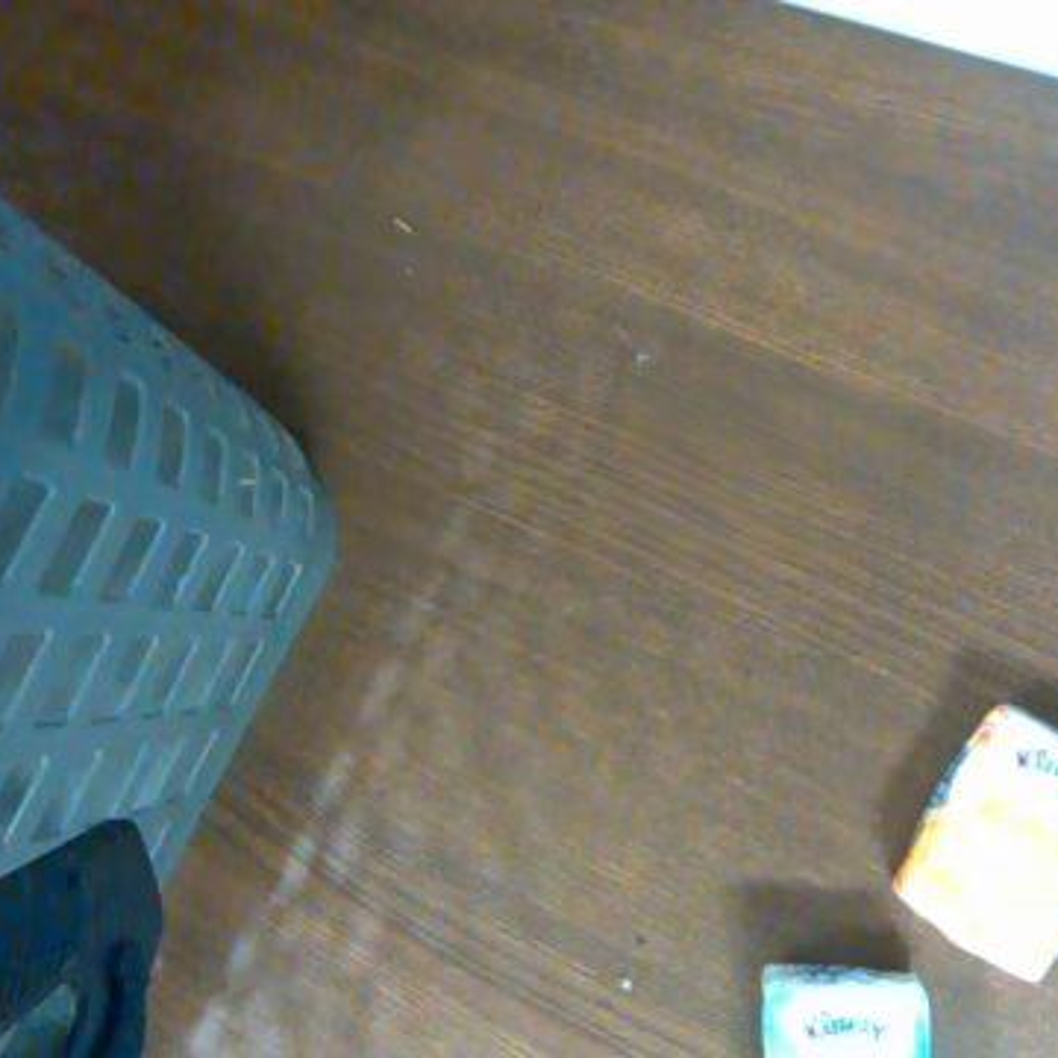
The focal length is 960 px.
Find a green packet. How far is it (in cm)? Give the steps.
Location: (850, 1012)
Edges: (762, 1010), (927, 1010)
Size in pixels = 927 − 762 = 165 px
Real size ≈ 5.4 cm
Distance = focal length × real size ÷ size in pixels = 960 × 5.4 ÷ 165 = 31.4 cm
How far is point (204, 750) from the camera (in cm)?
35.0
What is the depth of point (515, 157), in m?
0.426
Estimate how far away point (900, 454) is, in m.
0.371
